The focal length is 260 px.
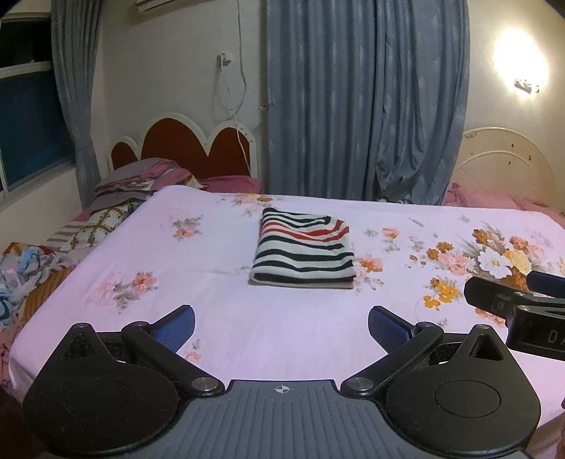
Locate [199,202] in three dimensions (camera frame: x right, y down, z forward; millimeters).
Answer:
(-290, -146, 879)

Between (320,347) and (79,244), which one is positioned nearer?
(320,347)

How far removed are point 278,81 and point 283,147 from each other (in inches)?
19.38

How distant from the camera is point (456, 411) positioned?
43mm

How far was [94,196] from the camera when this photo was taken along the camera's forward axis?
1.834 meters

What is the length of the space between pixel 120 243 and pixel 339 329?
608mm

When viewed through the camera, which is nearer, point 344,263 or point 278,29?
point 344,263

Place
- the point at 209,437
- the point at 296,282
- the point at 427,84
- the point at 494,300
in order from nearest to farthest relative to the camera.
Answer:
the point at 209,437 → the point at 494,300 → the point at 296,282 → the point at 427,84

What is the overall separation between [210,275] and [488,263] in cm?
73.4

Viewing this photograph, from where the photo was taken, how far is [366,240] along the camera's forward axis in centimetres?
69.6

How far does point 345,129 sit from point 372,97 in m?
0.318

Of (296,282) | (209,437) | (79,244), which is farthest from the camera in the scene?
(79,244)

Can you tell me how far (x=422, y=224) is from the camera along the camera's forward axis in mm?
768

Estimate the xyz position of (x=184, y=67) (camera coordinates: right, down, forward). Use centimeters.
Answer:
(-77.5, -139.2, 163.2)

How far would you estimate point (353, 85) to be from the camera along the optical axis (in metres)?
1.530

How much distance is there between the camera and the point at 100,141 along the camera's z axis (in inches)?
72.54

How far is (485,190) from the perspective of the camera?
1749 millimetres

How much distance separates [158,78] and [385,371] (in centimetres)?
238.1

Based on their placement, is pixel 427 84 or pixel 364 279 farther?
pixel 427 84

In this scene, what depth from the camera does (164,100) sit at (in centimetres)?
176.9

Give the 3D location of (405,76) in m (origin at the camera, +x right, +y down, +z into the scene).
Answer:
(0.843, -1.165, 1.420)

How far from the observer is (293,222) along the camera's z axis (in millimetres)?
700

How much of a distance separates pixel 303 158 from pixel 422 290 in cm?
153.1
